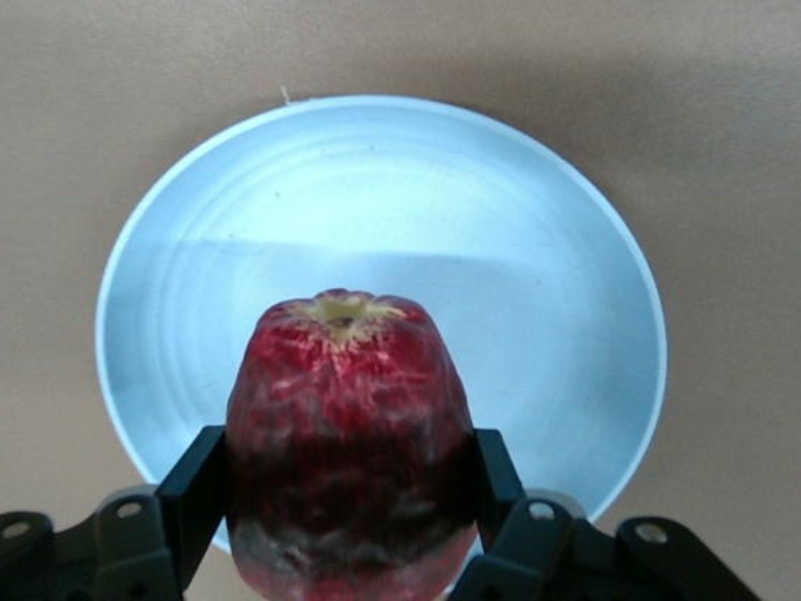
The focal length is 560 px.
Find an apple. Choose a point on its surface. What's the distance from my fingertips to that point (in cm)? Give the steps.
Where the fingertips would meet: at (350, 471), depth ≈ 16.4 cm
Apple: at (349, 427), depth ≈ 12.3 cm
Ahead = object depth - fingertip depth = 12.3 - 16.4 = -4.1 cm
Right of the fingertips ≈ 0.2 cm
Down from the fingertips ≈ -2.5 cm
Straight-line distance = √(ahead² + right² + down²) = √((-4.1)² + 0.2² + (-2.5)²) = 4.8 cm
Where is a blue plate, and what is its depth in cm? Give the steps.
Pixel: (425, 202)
Edges: (104, 274), (663, 322)
Size in the image = √((663 - 104)² + (322 - 274)²) = 561 px
Actual size ≈ 18.7 cm
Distance from the camera = focal length × actual size / size in the image = 560 × 18.7 / 561 = 18.7 cm
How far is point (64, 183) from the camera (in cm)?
20.4
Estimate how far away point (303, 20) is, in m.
0.181
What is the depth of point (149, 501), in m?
0.115
